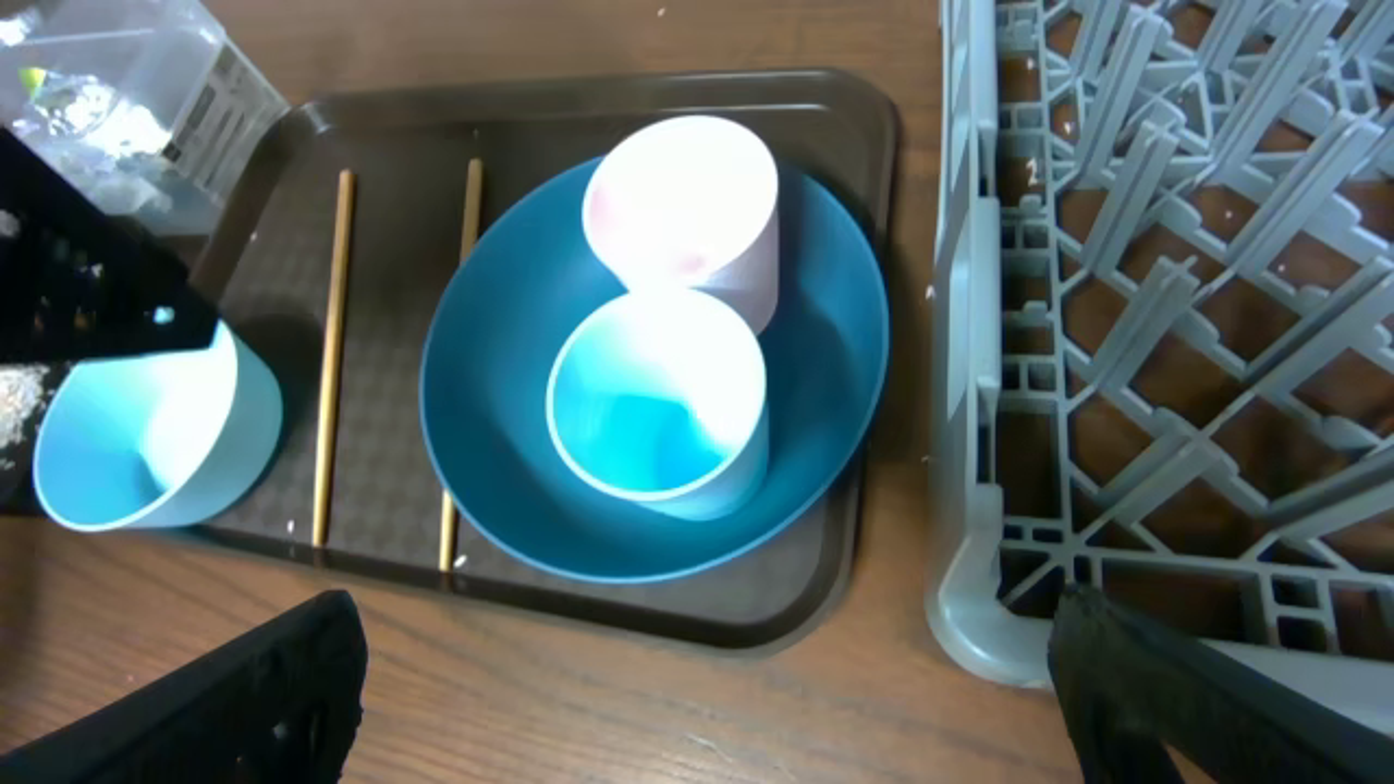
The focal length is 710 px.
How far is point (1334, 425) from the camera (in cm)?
24.7
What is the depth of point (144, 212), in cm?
44.4
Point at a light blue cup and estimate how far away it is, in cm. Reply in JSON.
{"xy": [656, 384], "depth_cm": 28.7}
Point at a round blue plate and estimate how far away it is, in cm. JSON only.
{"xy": [530, 286], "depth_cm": 34.6}
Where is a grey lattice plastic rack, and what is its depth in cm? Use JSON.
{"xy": [1164, 290], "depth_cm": 23.2}
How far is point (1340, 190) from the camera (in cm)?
28.7
